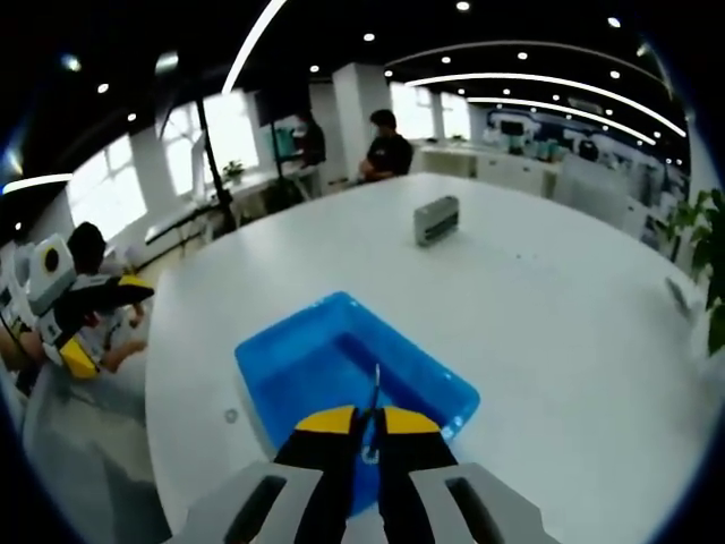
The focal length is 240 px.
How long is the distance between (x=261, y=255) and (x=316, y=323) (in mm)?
311

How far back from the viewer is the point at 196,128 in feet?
7.915

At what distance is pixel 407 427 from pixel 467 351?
0.556 ft

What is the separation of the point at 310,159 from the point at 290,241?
1.963m

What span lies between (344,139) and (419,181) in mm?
3334

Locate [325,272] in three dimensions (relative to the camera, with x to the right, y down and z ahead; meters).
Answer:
(-0.065, -0.026, 0.382)

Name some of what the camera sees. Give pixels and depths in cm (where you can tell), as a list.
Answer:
- blue container (329, 363): 23.2 cm
- tweezers (376, 391)

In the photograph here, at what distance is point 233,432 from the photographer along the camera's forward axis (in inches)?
6.72

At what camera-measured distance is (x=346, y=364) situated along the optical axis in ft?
0.752

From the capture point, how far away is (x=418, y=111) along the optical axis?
4.195m

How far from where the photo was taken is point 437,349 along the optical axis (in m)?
0.234

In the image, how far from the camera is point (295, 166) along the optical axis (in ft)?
6.753

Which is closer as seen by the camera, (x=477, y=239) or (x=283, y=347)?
(x=283, y=347)

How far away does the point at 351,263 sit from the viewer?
39.4 cm

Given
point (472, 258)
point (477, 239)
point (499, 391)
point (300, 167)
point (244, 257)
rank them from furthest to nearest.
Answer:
point (300, 167), point (244, 257), point (477, 239), point (472, 258), point (499, 391)

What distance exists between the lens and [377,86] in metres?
2.807

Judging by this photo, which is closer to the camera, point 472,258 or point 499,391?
point 499,391

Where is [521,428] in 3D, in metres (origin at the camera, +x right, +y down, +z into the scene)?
(0.132, 0.119, 0.146)
